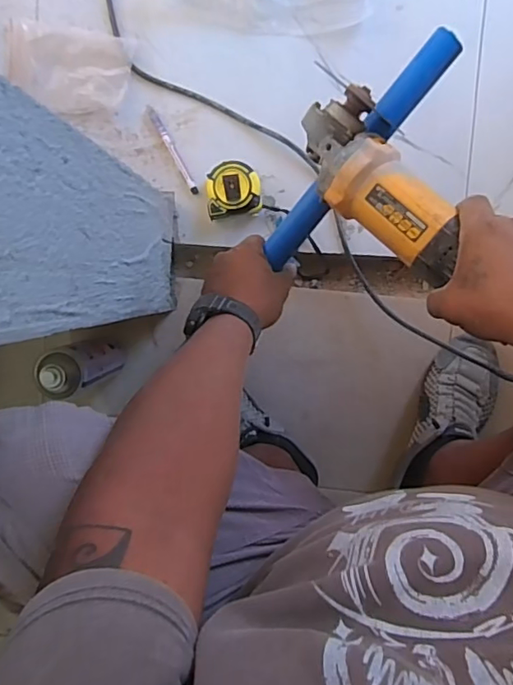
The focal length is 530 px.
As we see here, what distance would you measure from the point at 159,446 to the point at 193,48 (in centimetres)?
60.0

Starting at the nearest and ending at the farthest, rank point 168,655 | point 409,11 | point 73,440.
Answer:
point 168,655
point 73,440
point 409,11

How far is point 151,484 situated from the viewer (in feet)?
1.080

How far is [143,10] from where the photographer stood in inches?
28.36

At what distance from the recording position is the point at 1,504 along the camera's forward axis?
1.237ft

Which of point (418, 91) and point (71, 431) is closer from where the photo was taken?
point (71, 431)

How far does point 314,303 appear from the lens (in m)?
0.787

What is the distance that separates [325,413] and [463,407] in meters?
0.203

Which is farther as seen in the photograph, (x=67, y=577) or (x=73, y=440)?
(x=73, y=440)

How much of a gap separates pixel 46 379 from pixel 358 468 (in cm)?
45.9

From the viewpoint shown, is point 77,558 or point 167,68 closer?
point 77,558

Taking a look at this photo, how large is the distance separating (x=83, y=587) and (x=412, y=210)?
0.359 metres

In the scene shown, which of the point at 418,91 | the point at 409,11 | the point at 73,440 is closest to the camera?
the point at 73,440

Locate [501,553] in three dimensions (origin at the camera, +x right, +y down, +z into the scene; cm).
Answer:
(13.7, 11.8, 29.2)

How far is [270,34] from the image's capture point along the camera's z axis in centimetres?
71.7

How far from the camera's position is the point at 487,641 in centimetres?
26.5

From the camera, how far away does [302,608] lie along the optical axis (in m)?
0.298

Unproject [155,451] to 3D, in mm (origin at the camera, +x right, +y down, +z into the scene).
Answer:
(-65, 70, 345)

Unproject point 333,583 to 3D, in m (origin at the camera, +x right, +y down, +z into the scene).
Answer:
(0.044, 0.137, 0.300)

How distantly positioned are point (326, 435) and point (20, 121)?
23.76 inches

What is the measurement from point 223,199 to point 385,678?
59.4 centimetres

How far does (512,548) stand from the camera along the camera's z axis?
29.2 cm

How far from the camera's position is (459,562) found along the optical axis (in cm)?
29.4
